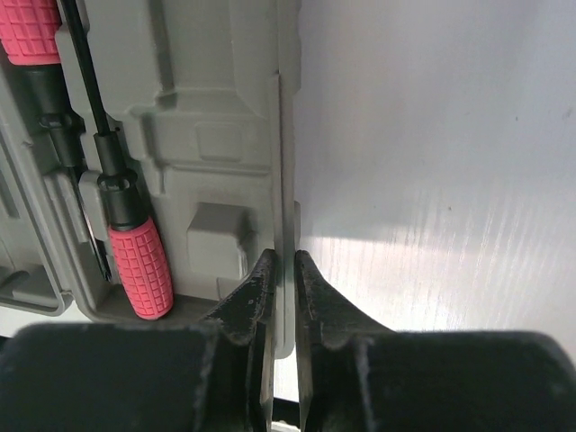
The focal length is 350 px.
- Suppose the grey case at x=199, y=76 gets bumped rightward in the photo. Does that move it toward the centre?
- Yes.
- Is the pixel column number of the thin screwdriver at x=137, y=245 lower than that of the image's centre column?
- Yes.
